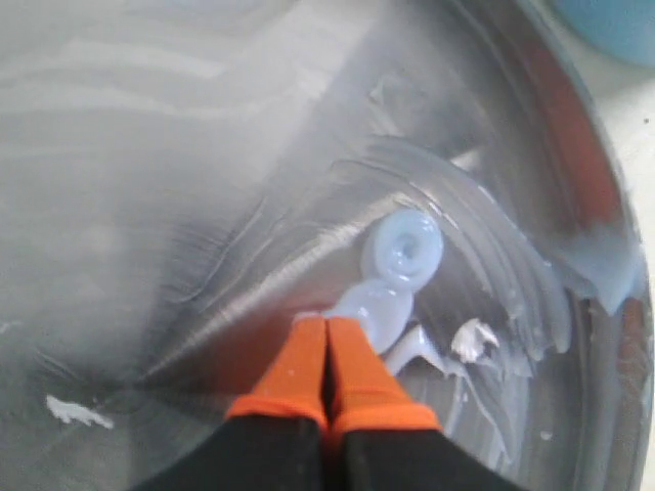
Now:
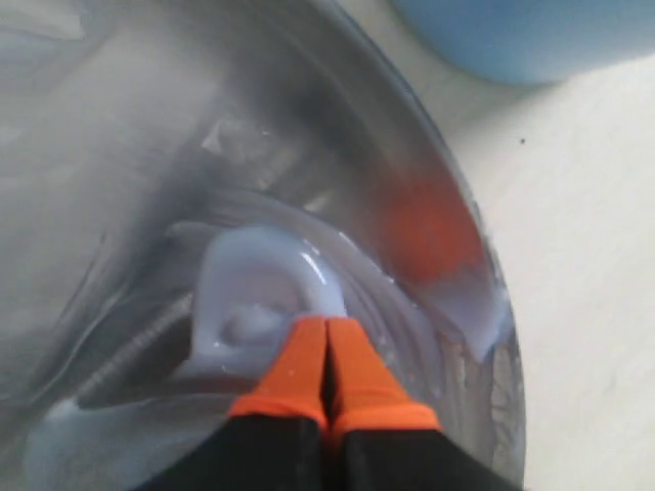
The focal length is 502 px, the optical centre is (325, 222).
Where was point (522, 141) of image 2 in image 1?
[646, 121]
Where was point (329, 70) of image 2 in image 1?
[484, 35]
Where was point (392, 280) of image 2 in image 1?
[525, 238]
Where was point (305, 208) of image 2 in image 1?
[451, 160]
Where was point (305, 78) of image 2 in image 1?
[462, 41]
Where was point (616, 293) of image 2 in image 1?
out of view
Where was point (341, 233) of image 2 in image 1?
[481, 188]
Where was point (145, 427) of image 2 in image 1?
hidden
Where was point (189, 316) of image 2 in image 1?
[346, 248]
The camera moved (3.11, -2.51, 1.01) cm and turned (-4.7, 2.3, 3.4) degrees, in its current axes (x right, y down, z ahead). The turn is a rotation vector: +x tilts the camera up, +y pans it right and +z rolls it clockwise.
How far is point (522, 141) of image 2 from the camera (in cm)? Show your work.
Match in image 1: (646, 121)
Lens distortion: small
Corrected for the turn = (646, 121) rotated by (4.7, -2.3, -3.4) degrees = (617, 62)
Disparity in x = 617 - 522 = 95 px
Pixels from centre = 617 - 325 = 292 px
Depth = (focal length · move right - pixels from centre · move ahead) / disparity = (502 · 3.11 - 292 · 1.01) / 95 = (1561.22 - 294.92) / 95 = 1266.3 / 95 = 13.3 cm
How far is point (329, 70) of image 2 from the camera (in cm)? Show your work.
Match in image 1: (484, 35)
Lens distortion: small
Corrected for the turn = (484, 35) rotated by (4.7, -2.3, -3.4) degrees = (454, -20)
Disparity in x = 454 - 329 = 125 px
Pixels from centre = 454 - 325 = 129 px
Depth = (focal length · move right - pixels from centre · move ahead) / disparity = (502 · 3.11 - 129 · 1.01) / 125 = (1561.22 - 130.29) / 125 = 1430.93 / 125 = 11.4 cm
